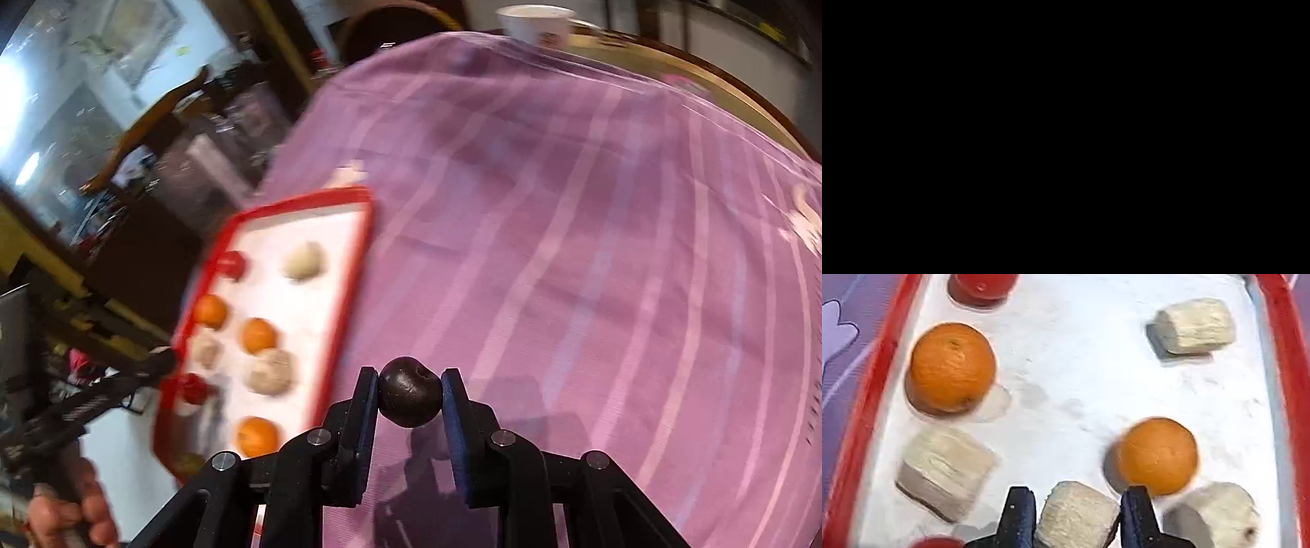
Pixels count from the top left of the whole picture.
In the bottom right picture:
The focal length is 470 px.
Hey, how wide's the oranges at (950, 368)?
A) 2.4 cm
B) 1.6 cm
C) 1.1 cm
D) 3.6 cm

D) 3.6 cm

